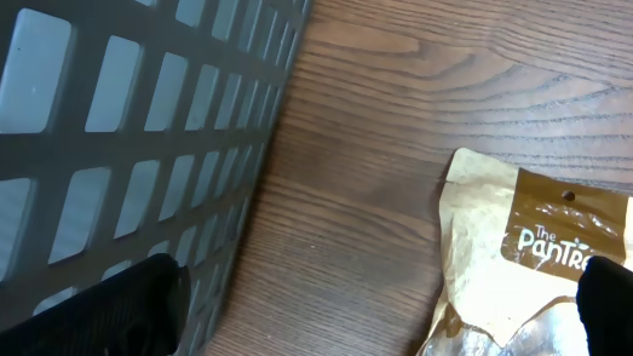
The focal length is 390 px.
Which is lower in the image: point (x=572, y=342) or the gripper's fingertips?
Point (x=572, y=342)
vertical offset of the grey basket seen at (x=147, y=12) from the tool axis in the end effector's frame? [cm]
Up: 5.6 cm
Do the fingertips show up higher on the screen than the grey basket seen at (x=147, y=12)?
No
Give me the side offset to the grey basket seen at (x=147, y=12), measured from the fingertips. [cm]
Left: 6.3 cm
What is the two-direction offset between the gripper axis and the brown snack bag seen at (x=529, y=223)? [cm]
Right: 9.9 cm and down: 8.1 cm
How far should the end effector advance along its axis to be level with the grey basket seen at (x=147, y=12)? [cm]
Approx. 4.6 cm
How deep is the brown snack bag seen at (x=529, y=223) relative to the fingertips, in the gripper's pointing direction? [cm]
Approx. 12.4 cm
